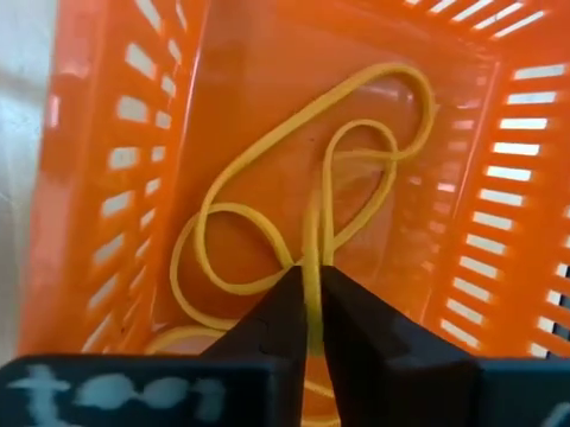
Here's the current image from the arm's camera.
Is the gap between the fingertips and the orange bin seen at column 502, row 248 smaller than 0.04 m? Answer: nope
